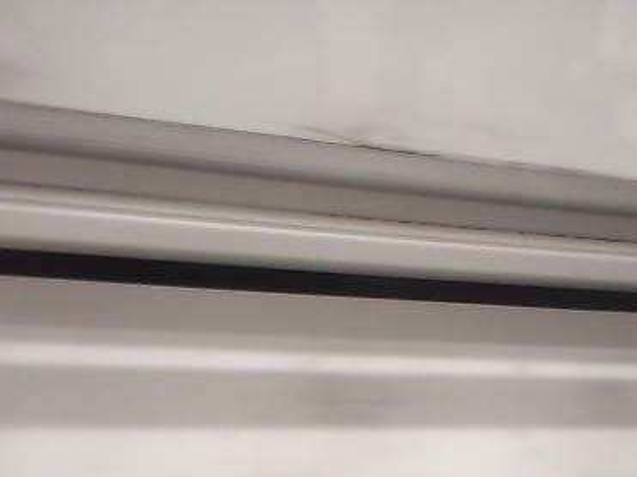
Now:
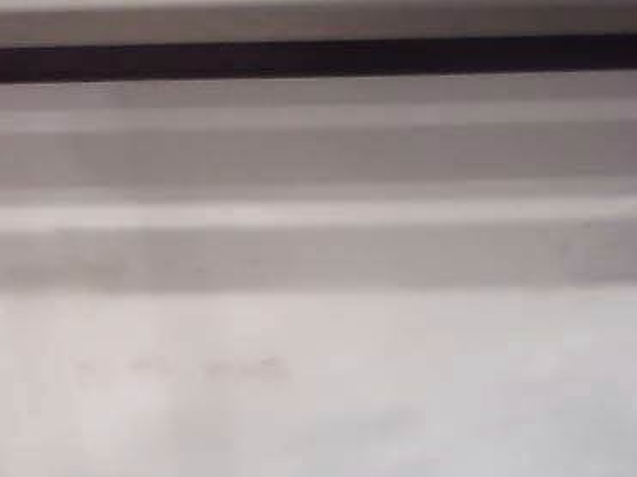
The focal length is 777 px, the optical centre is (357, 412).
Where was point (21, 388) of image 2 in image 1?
out of view
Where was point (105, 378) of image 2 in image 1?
out of view
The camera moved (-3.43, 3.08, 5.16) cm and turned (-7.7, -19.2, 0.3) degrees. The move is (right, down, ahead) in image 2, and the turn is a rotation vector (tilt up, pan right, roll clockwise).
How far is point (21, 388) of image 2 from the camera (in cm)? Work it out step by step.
Match in image 1: out of view, so can't triangulate
Depth ~ 41.2 cm
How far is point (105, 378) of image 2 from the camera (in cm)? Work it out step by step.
Match in image 1: out of view, so can't triangulate
Depth ~ 40.8 cm
